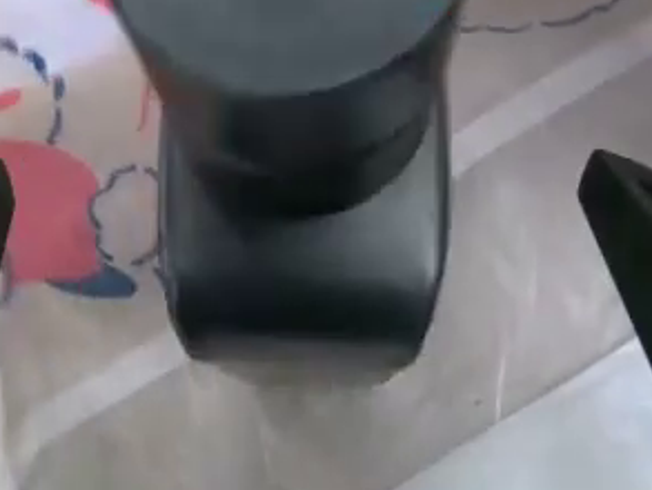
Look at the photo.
Please tell me the depth of the surface at (x=479, y=312) as seen from the camera. Answer in centimeters. Roughly is fine.

17 centimetres

Could you estimate how far the surface at (x=521, y=451) is from the camera in centimeters? Roughly is fine.

16 centimetres

checking depth order, the surface at (x=216, y=237) or the surface at (x=76, y=459) nearer the camera?

the surface at (x=216, y=237)

distance the surface at (x=216, y=237) and the surface at (x=604, y=308)
Answer in centimeters. Roughly is fine.

12 centimetres

